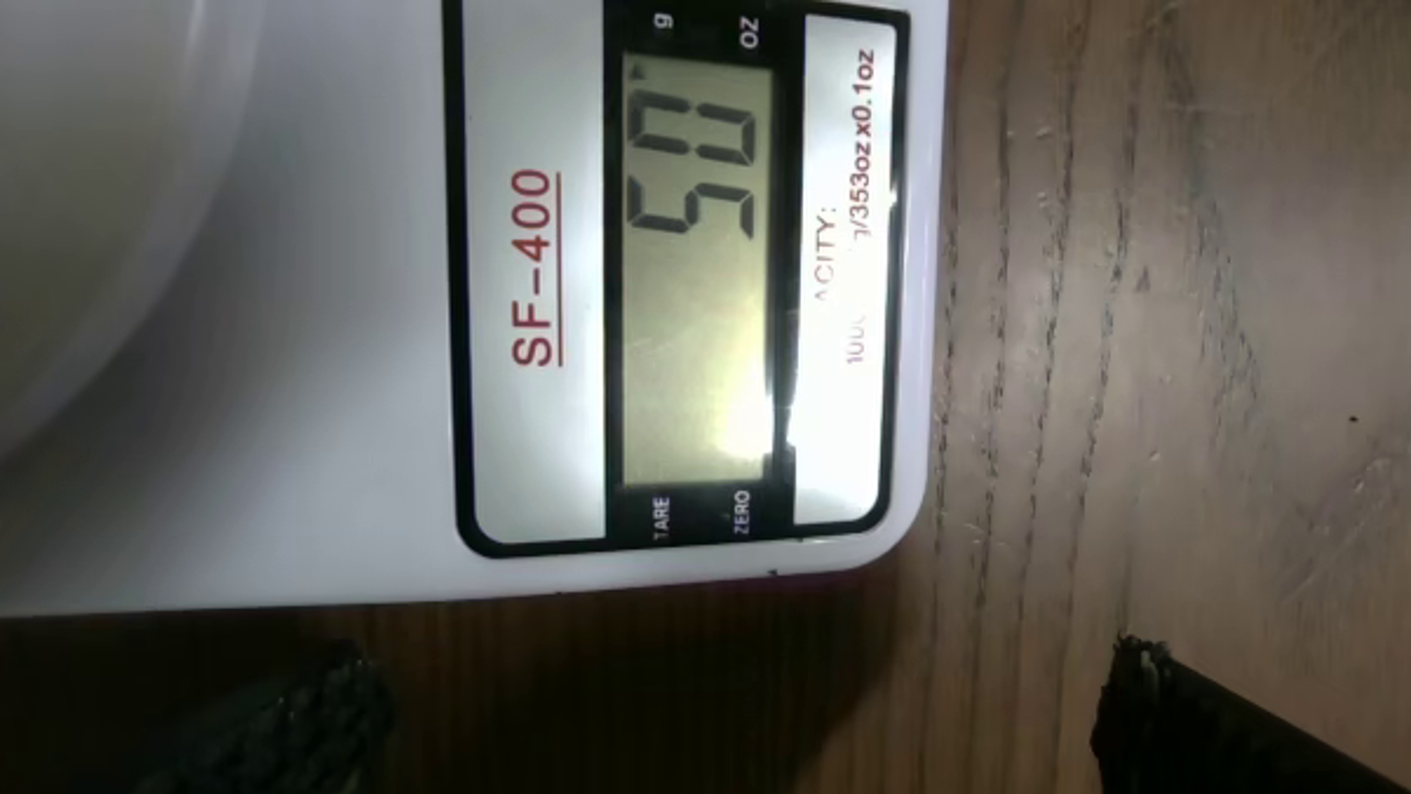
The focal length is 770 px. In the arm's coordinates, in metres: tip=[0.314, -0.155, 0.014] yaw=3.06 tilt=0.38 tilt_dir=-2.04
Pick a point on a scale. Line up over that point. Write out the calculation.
Scale: pixel (524, 355)
Going straight down, the gripper lands at: (720, 619)
Gap right in the image ≈ -0.026 m
Gap up in the image ≈ 0.042 m
Image right, in the arm's axes = (cos(yaw), sin(yaw)) = (cos(3.06), sin(3.06)) = (-0.997, 0.082)
Image up, in the arm's axes = (-sin(yaw), cos(yaw)) = (-0.082, -0.997)
Move = gap right · image right + gap up · image up = -0.026 · (-0.997, 0.082) + 0.042 · (-0.082, -0.997) = (0.022, -0.044) m
Goal = tip + move = (0.314, -0.155) + (0.022, -0.044) = (0.336, -0.199) m
Distance to move = √(0.022² + (-0.044)²) = 0.049 m
Lined up to begin with (within 0.02 m)? 0.049 ≥ 0.02, so no
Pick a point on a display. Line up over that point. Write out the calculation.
Display: pixel (696, 104)
Going straight down, the gripper lands at: (720, 619)
Gap right in the image ≈ -0.005 m
Gap up in the image ≈ 0.073 m
Image right, in the arm's axes = (cos(yaw), sin(yaw)) = (cos(3.06), sin(3.06)) = (-0.997, 0.082)
Image up, in the arm's axes = (-sin(yaw), cos(yaw)) = (-0.082, -0.997)
Move = gap right · image right + gap up · image up = -0.005 · (-0.997, 0.082) + 0.073 · (-0.082, -0.997) = (-0.001, -0.073) m
Goal = tip + move = (0.314, -0.155) + (-0.001, -0.073) = (0.313, -0.228) m
Distance to move = √((-0.001)² + (-0.073)²) = 0.073 m
Lined up to begin with (within 0.02 m)? 0.073 ≥ 0.02, so no
